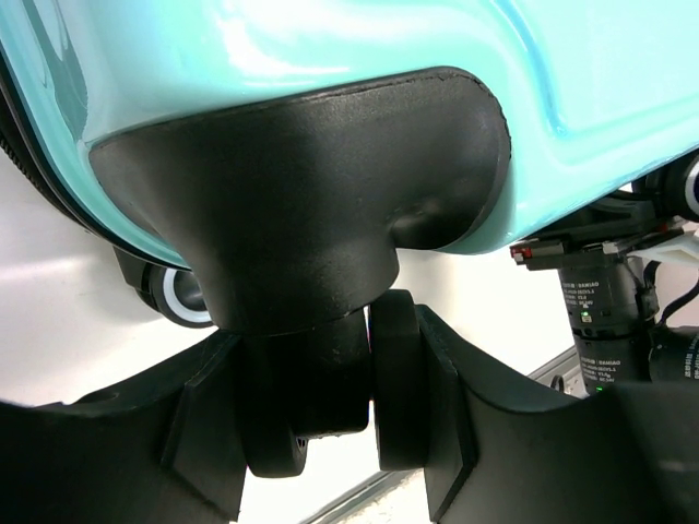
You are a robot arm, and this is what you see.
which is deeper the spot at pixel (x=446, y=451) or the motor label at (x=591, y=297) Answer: That would be the motor label at (x=591, y=297).
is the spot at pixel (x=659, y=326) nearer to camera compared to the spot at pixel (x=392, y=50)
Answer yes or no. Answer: no
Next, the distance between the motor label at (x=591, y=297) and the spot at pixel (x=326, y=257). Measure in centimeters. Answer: Approximately 27.3 centimeters.
